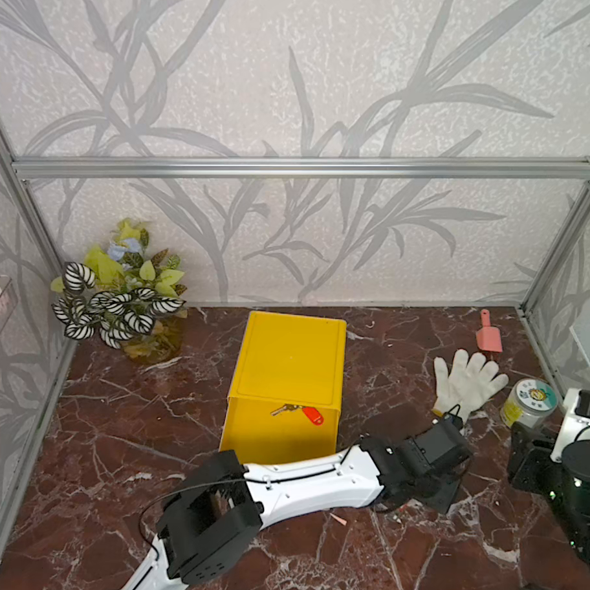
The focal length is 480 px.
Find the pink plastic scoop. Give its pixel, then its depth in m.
(490, 340), 1.132 m
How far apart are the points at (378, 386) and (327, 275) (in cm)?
31.8
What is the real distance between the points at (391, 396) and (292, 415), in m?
0.32
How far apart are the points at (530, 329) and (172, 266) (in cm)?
91.1
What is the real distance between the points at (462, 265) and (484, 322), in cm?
15.3
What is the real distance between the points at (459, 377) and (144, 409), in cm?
70.9
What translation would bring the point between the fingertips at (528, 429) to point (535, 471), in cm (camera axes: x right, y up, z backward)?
-3.7, -3.5, 9.0
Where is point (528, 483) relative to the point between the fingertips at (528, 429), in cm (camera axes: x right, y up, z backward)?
-4.2, -5.3, 8.1
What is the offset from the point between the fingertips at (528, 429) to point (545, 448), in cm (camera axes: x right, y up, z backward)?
-3.2, -0.6, 10.1
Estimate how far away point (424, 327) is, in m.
1.19
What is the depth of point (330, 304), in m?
1.24
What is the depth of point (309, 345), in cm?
86.1
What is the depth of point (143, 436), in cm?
99.5
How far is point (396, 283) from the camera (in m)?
1.23
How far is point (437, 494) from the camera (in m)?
0.74
